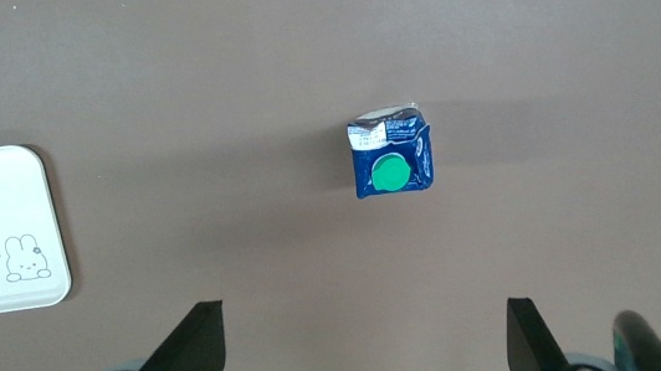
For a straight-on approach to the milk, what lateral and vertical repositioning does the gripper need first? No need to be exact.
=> The alignment correction needed for the milk in the gripper's own frame is 9mm right and 6mm up.
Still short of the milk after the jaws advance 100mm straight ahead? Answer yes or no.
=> Yes
